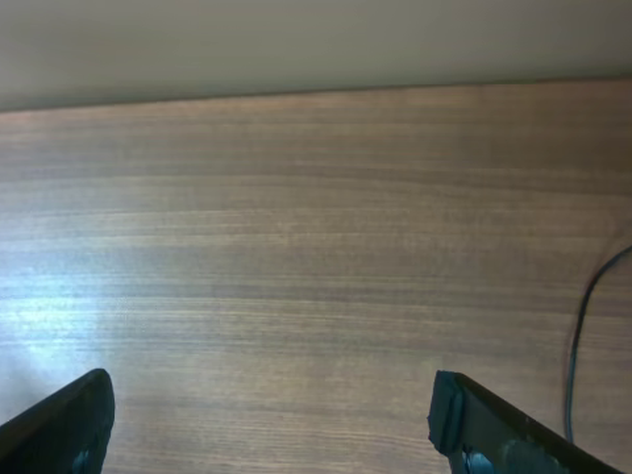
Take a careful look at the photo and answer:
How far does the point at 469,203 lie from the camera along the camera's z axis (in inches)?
17.15

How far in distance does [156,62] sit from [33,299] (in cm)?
27.8

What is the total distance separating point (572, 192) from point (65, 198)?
0.526 m

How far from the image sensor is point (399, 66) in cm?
46.0

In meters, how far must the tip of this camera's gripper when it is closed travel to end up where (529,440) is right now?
0.049

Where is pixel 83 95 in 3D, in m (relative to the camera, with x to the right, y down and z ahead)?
(-0.276, -0.168, 0.481)

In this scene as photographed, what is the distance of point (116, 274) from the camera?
419 millimetres

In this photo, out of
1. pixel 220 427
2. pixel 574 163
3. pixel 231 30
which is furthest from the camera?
pixel 574 163

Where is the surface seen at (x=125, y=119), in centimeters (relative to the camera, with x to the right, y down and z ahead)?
(-22.2, -13.8, 47.9)

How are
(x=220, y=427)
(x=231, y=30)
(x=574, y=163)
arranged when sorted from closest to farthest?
1. (x=220, y=427)
2. (x=231, y=30)
3. (x=574, y=163)

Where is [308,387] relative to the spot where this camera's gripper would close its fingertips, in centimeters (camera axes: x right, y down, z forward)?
(0.1, 10.0, 28.8)

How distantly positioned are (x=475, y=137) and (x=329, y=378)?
28.7 centimetres

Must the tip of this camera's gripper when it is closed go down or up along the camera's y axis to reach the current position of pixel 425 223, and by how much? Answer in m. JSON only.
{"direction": "up", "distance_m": 0.048}

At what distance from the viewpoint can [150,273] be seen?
1.373ft

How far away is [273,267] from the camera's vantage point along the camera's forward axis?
0.418 m

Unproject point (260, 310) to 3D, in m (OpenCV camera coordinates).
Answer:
(-0.054, 0.070, 0.405)

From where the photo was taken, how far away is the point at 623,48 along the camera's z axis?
44.9 cm

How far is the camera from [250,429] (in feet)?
1.217

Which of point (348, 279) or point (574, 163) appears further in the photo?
point (574, 163)

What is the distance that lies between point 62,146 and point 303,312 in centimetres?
33.9

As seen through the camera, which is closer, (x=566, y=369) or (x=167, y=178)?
(x=566, y=369)

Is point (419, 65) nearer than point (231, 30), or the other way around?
point (231, 30)

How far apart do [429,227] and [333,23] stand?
21.5 centimetres

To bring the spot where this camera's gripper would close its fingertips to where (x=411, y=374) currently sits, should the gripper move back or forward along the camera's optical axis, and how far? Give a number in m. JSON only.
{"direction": "forward", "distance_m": 0.290}

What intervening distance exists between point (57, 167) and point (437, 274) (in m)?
0.427

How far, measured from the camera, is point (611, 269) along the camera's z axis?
1.350ft

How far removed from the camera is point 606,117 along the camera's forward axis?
1.518 feet
